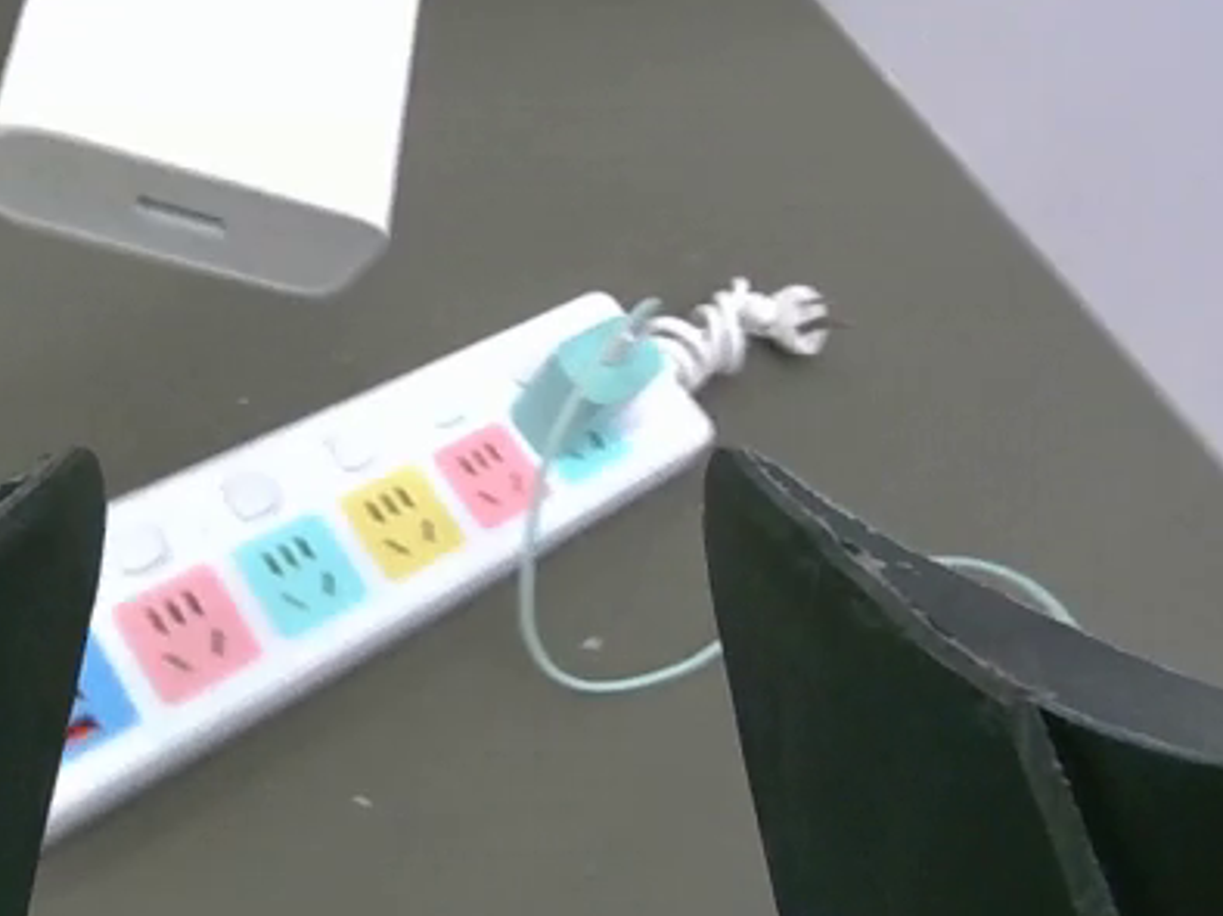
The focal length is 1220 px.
how long is the teal-green plug actually, not in the image
[cm] No need to be exact.

6

Say the depth of the plain white square block @ x=209, y=63. [cm] No need to be exact.

16

What would you say the width of the teal-green plug is (cm)? No need to be exact.

3

I want to know how far the teal-green plug @ x=597, y=367 is from the white power strip @ x=259, y=569. [cm] No need to be exact.

13

